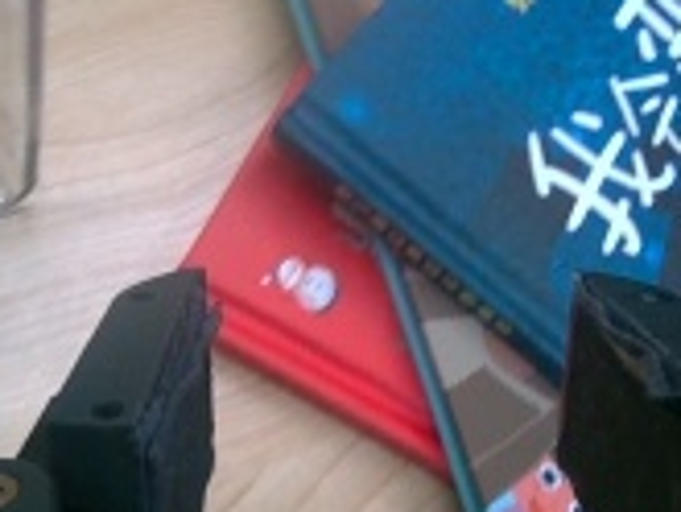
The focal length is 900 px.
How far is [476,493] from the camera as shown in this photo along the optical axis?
0.591 ft

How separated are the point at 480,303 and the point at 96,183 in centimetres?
8.7

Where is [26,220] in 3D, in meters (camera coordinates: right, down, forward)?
(-0.067, -0.007, 0.190)

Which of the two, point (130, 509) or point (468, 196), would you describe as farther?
point (468, 196)

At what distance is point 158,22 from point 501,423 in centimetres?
12.2

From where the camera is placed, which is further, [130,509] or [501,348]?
[501,348]

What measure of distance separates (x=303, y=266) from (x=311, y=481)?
1.82 inches

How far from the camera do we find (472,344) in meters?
0.190

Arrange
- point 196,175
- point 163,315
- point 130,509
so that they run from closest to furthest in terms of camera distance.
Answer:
point 130,509 → point 163,315 → point 196,175

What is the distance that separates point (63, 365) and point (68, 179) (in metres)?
0.042

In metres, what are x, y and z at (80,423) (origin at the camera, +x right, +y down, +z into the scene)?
(-0.022, 0.014, 0.072)

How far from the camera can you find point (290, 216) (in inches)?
7.77

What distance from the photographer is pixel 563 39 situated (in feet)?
0.702

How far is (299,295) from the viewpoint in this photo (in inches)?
7.55

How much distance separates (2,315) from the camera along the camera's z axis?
0.182m

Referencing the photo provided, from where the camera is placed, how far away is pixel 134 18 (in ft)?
0.703

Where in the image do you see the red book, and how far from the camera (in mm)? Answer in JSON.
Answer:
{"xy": [336, 320], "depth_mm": 193}

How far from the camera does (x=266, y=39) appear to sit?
22.3 centimetres
